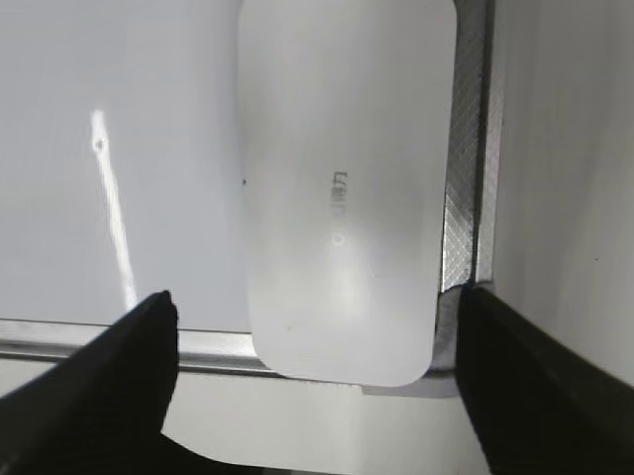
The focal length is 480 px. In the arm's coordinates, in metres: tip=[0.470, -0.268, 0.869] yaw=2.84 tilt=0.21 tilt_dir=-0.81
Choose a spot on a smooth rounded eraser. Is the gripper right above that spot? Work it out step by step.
Smooth rounded eraser: pixel (343, 188)
Spot straight below the gripper: (334, 260)
Gap right in the picture ≈ 0.003 m
Gap up in the picture ≈ 0.024 m
Picture right, in the arm's axes = (cos(yaw), sin(yaw)) = (cos(2.84), sin(2.84)) = (-0.955, 0.297)
Picture up, in the arm's axes = (-sin(yaw), cos(yaw)) = (-0.297, -0.955)
Move = gap right × picture right + gap up × picture up = 0.003 × (-0.955, 0.297) + 0.024 × (-0.297, -0.955) = (-0.010, -0.022) m
Target = tip + move = (0.470, -0.268) + (-0.010, -0.022) = (0.460, -0.290) m
Distance to move = √((-0.010)² + (-0.022)²) = 0.024 m
Lined up (within 0.02 m)? 0.024 ≥ 0.02, so no
